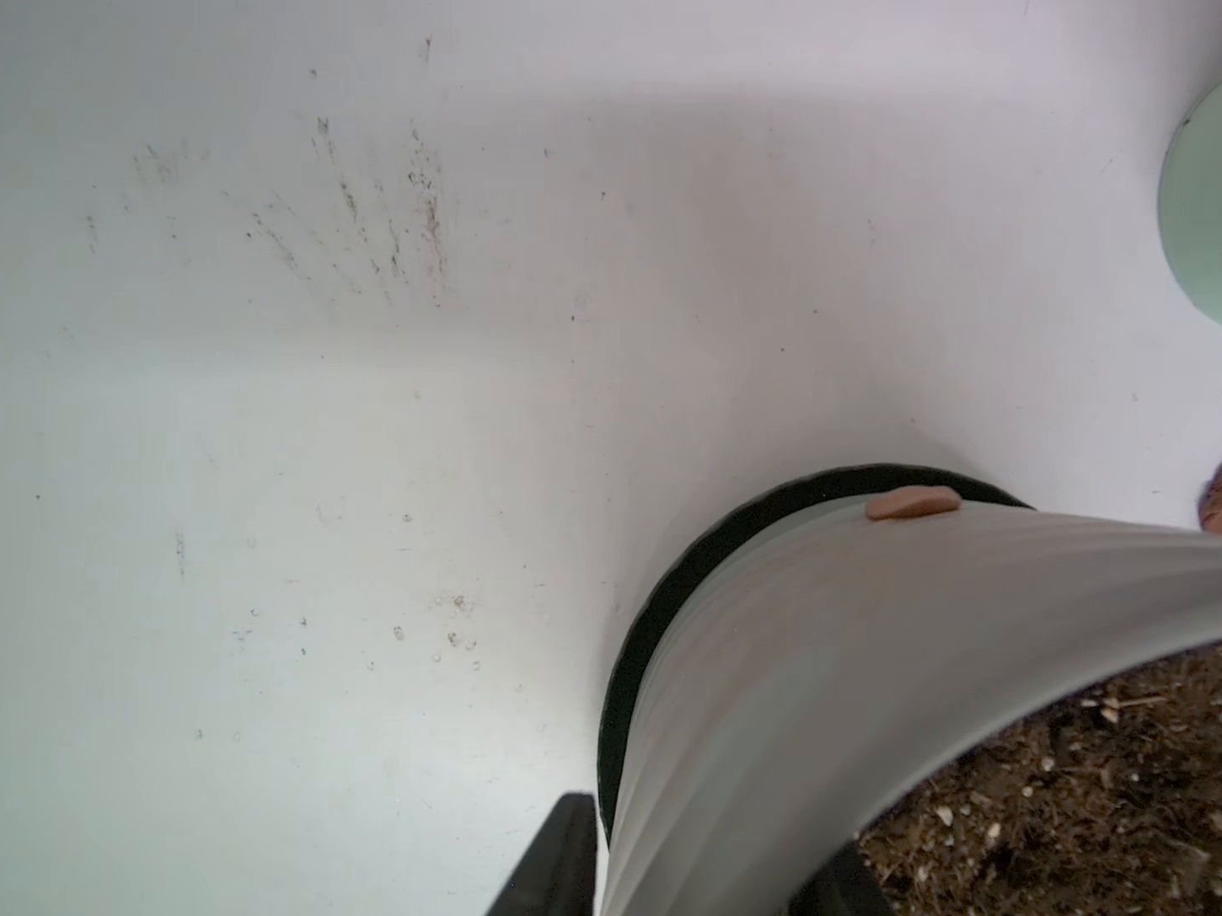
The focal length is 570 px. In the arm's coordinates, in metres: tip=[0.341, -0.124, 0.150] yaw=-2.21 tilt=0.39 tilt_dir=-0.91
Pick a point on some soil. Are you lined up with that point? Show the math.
Soil: pixel (1090, 865)
Where the gripper would land: (696, 819)
Offset right in the image ≈ 0.110 m
Offset up in the image ≈ -0.048 m
Image right, in the arm's axes = (cos(yaw), sin(yaw)) = (cos(-2.21), sin(-2.21)) = (-0.597, -0.803)
Image up, in the arm's axes = (-sin(yaw), cos(yaw)) = (0.803, -0.597)
Move = offset right × image right + offset up × image up = 0.110 × (-0.597, -0.803) + (-0.048) × (0.803, -0.597) = (-0.104, -0.060) m
Target = tip + move = (0.341, -0.124) + (-0.104, -0.060) = (0.237, -0.184) m
Distance to move = √((-0.104)² + (-0.060)²) = 0.120 m
Lined up (within 0.02 m)? 0.120 ≥ 0.02, so no
